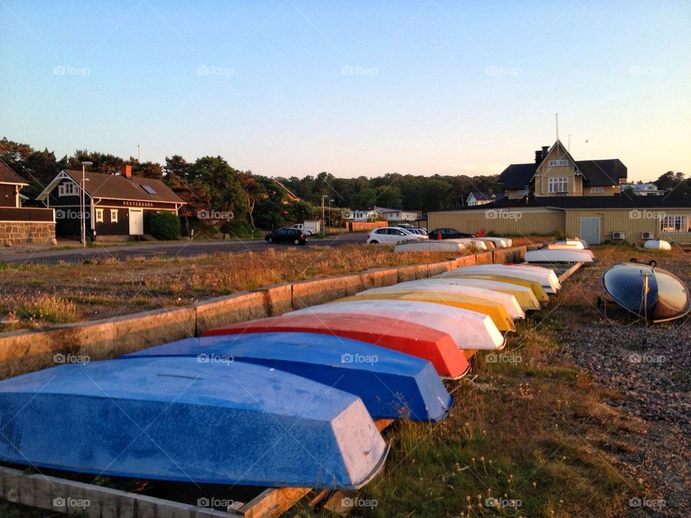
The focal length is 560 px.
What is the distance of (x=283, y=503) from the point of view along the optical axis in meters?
3.42

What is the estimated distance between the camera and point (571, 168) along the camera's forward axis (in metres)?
47.9

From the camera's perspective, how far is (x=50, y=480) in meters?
3.51

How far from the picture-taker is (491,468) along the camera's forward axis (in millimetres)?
4285

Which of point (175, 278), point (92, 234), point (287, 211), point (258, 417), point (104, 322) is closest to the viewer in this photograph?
point (258, 417)

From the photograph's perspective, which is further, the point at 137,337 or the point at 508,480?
the point at 137,337

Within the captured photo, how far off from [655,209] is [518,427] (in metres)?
35.1

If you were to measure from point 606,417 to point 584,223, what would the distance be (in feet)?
112

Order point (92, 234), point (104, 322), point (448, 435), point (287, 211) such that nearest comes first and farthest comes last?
point (448, 435) → point (104, 322) → point (92, 234) → point (287, 211)

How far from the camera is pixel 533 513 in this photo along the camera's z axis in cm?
370

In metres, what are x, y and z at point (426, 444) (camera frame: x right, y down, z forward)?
(0.66, 1.51, 4.57)

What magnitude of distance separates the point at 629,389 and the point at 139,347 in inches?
219

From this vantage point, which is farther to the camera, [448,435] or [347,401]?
[448,435]

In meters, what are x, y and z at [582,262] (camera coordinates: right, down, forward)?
(9.07, 0.15, 21.61)

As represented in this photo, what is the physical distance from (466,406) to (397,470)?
5.20 feet

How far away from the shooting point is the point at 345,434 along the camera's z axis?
366cm

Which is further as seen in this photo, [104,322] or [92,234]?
[92,234]

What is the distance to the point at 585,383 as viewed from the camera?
656 centimetres

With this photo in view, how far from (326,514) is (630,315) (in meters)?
9.99

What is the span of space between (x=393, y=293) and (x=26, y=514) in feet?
20.6

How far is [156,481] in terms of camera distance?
3.78 m

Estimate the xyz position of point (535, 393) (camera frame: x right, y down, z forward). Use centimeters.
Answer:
(209, 147, 619)

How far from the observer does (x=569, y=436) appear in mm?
4957
